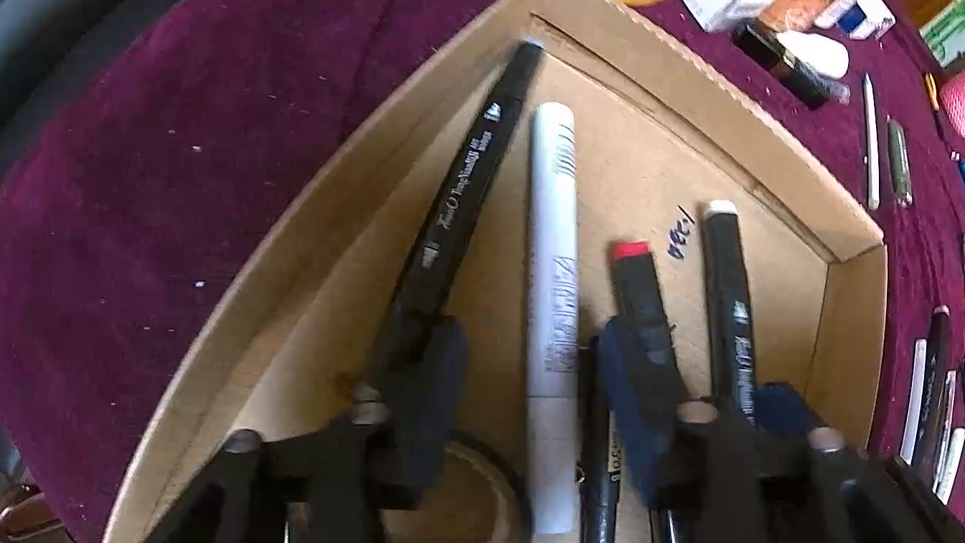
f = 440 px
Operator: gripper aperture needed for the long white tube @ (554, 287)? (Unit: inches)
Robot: 0.6 in
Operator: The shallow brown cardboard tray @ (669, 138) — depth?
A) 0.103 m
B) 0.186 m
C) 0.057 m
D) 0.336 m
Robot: B) 0.186 m
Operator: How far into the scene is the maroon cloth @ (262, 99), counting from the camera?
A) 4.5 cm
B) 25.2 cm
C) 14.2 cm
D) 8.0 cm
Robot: C) 14.2 cm
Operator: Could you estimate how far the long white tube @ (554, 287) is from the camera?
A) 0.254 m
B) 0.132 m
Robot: B) 0.132 m
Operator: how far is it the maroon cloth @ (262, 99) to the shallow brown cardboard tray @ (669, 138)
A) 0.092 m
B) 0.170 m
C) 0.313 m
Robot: B) 0.170 m
